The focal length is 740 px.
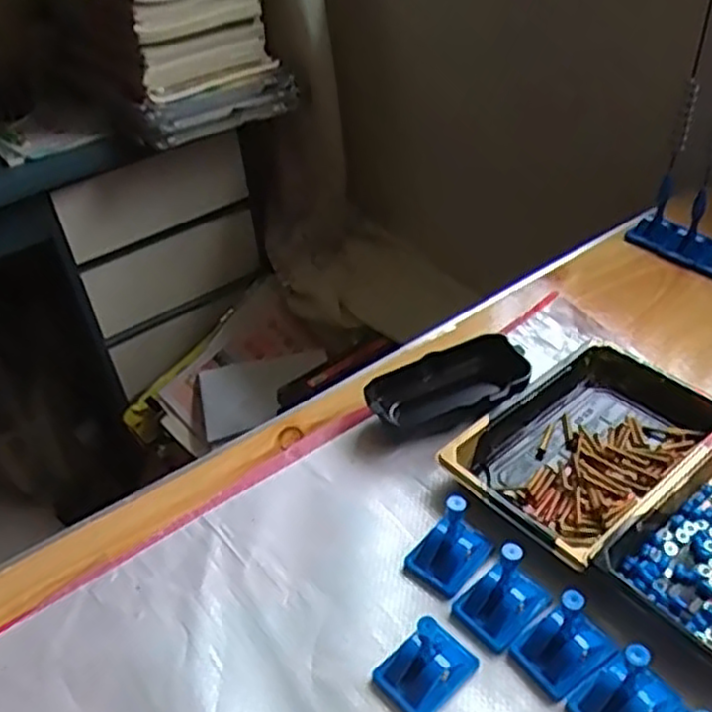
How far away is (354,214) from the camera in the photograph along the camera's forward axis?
131.5 cm

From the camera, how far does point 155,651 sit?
382mm

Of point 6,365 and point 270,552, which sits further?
point 6,365

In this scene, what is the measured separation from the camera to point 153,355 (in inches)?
49.02

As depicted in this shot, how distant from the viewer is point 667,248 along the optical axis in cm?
64.1

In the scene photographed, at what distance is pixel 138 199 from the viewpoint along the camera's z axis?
1071 millimetres

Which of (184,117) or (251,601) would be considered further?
(184,117)

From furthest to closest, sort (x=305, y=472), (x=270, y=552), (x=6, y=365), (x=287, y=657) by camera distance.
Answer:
(x=6, y=365) > (x=305, y=472) > (x=270, y=552) > (x=287, y=657)

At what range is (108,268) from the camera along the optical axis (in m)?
1.133

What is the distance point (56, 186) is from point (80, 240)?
9.4 centimetres

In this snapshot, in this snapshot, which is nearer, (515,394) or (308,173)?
(515,394)

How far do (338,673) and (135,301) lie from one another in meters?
0.913

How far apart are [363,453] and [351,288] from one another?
2.492 feet

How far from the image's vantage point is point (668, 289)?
60.7 cm

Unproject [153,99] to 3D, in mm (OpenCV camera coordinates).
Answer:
(-277, -351, 1015)

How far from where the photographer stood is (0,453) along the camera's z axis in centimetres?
147.1

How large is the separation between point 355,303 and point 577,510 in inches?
31.94

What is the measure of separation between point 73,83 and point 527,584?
1.077m

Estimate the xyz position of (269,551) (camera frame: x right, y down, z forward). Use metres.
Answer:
(-0.050, 0.112, 0.427)

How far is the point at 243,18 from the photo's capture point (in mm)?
1041

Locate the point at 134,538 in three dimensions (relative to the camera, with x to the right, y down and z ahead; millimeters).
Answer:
(-133, 110, 447)

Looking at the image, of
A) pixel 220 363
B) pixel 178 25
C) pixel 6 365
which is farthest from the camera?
pixel 6 365

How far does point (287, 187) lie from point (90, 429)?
0.609m
